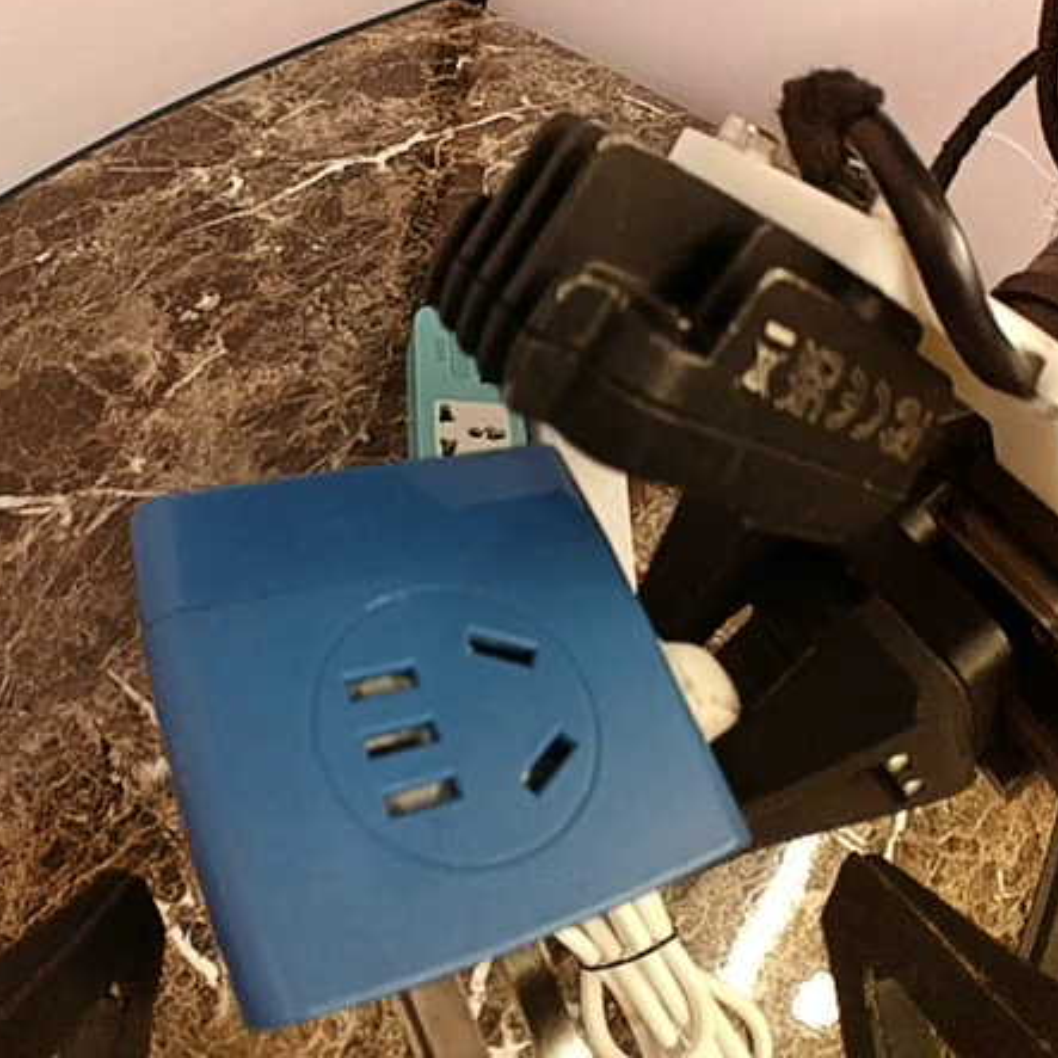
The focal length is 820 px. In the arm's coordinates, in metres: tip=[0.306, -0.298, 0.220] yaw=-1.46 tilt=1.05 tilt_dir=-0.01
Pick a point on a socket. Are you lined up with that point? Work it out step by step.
Socket: at (428, 748)
Where the gripper would land, going straight down: (495, 922)
Offset right in the picture ≈ -0.012 m
Offset up in the picture ≈ 0.015 m
Picture right, in the arm's axes = (cos(yaw), sin(yaw)) = (cos(-1.46), sin(-1.46)) = (0.111, -0.994)
Picture up, in the arm's axes = (-sin(yaw), cos(yaw)) = (0.994, 0.111)
Move = offset right × picture right + offset up × picture up = -0.012 × (0.111, -0.994) + 0.015 × (0.994, 0.111) = (0.014, 0.014) m
Goal = tip + move = (0.306, -0.298) + (0.014, 0.014) = (0.320, -0.284) m
Length of the move = √(0.014² + 0.014²) = 0.01980 m
Lined up (within 0.02 m)? 0.01980 < 0.02, so yes
